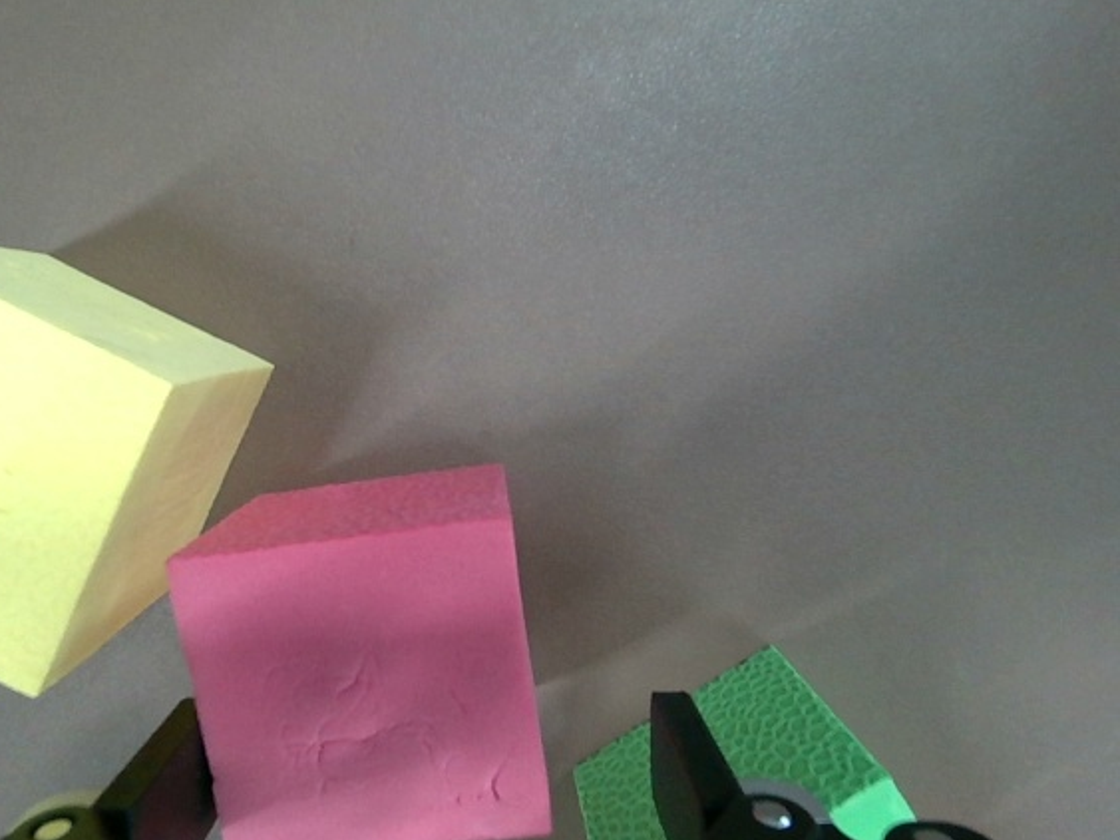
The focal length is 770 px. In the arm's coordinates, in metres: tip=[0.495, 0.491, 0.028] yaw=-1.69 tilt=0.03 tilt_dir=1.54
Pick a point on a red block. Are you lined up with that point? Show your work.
Red block: at (371, 671)
Spot straight below the gripper: (437, 711)
Offset right in the image ≈ -0.008 m
Offset up in the image ≈ 0.022 m
Image right, in the arm's axes = (cos(yaw), sin(yaw)) = (cos(-1.69), sin(-1.69)) = (-0.119, -0.993)
Image up, in the arm's axes = (-sin(yaw), cos(yaw)) = (0.993, -0.119)
Move = offset right × image right + offset up × image up = -0.008 × (-0.119, -0.993) + 0.022 × (0.993, -0.119) = (0.023, 0.005) m
New position = tip + move = (0.495, 0.491) + (0.023, 0.005) = (0.518, 0.496) m
Distance to move = √(0.023² + 0.005²) = 0.024 m
Lined up (within 0.02 m)? 0.024 ≥ 0.02, so no
